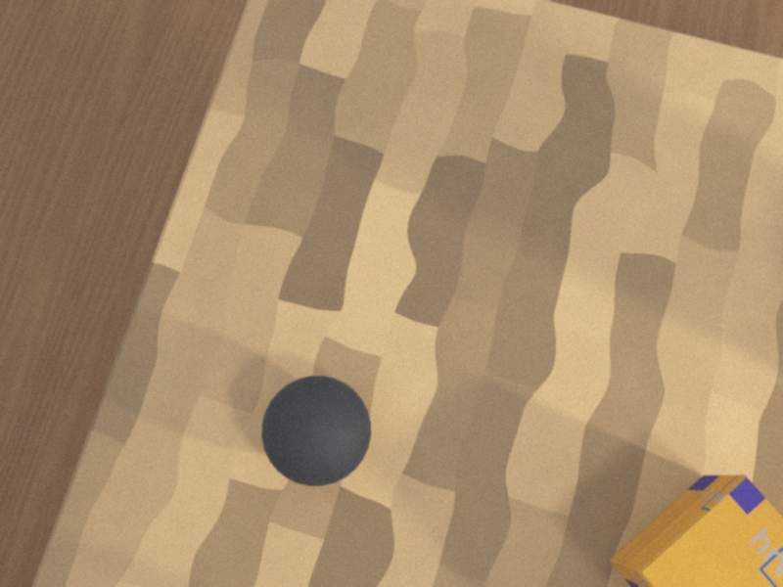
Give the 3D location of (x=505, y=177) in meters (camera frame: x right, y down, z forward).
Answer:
(0.048, -0.049, 0.328)

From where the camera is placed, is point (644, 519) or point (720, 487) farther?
point (644, 519)

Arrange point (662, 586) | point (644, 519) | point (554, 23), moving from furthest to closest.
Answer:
1. point (554, 23)
2. point (644, 519)
3. point (662, 586)

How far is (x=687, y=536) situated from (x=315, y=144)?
0.680ft

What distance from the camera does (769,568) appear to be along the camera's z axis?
256mm

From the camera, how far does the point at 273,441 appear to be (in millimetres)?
270

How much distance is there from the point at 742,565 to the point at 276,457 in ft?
0.522

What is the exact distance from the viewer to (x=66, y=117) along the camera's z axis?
1160mm

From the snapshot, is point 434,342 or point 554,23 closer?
point 434,342

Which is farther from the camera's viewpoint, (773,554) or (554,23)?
(554,23)

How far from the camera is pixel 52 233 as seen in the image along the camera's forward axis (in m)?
1.120

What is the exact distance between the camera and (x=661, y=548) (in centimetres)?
26.0

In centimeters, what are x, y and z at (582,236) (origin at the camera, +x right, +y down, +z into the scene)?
(7.9, -2.4, 32.2)

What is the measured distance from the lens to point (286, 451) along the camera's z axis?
268mm

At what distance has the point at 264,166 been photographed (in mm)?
330

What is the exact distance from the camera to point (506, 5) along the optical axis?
0.346 m

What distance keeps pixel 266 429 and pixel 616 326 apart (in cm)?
14.4

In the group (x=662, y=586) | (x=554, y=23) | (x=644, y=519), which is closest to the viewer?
(x=662, y=586)

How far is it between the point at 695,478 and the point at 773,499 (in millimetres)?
30

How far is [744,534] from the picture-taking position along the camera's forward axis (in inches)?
10.19

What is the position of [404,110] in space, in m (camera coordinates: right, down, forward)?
(0.006, -0.079, 0.335)

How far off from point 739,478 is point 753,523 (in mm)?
15
